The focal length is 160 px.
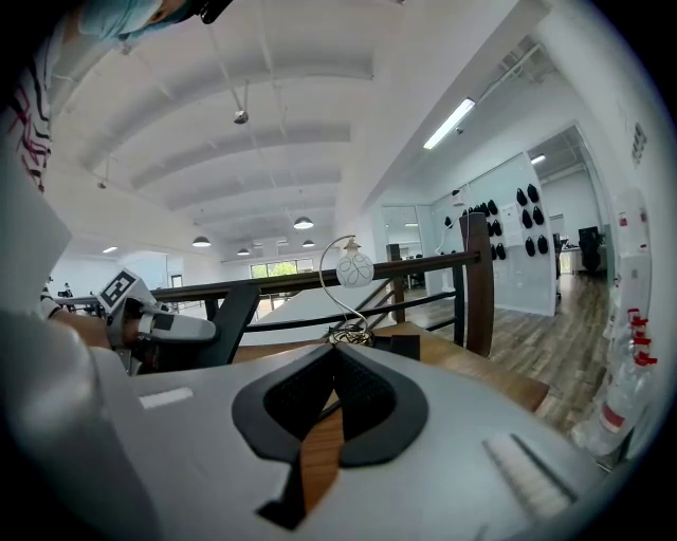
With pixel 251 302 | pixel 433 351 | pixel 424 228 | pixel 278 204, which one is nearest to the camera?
pixel 251 302

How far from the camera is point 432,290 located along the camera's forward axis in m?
3.507

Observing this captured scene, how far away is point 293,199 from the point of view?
16.101ft

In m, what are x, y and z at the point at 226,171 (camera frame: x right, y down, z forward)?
(-2.613, -2.294, 3.036)

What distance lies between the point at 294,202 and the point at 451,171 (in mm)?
4569

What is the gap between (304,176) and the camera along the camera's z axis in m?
3.979

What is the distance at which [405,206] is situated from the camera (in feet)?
12.341

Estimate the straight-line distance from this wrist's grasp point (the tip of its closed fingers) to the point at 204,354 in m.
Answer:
0.166

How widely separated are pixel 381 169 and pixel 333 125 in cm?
173.7

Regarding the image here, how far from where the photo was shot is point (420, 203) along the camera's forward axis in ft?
11.998

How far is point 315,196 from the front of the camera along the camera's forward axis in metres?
5.001

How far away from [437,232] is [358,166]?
252.0 centimetres

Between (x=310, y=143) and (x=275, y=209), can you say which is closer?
(x=310, y=143)

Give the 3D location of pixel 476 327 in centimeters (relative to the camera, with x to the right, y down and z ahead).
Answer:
(101.9, 43.4, 90.2)

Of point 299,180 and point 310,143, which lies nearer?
point 310,143

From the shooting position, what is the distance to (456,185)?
8.703ft

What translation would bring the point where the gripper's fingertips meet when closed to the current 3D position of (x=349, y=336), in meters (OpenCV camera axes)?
(0.057, 0.212, 0.475)

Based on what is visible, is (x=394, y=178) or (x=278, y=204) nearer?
(x=394, y=178)

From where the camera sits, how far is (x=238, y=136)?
232.4 centimetres

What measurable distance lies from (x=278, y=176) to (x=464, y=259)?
4398 millimetres

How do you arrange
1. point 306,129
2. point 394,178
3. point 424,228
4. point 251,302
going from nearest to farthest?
point 251,302
point 394,178
point 306,129
point 424,228

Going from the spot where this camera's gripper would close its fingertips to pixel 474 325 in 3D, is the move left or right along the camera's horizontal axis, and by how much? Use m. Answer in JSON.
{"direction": "right", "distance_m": 1.018}

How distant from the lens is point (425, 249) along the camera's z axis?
12.229ft

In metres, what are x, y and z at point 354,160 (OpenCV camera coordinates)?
(0.392, -2.284, 3.004)

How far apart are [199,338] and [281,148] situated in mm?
3950

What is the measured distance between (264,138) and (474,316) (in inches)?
164.03

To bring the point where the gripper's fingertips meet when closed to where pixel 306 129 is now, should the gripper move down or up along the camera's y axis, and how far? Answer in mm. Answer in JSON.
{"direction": "up", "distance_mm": 2799}
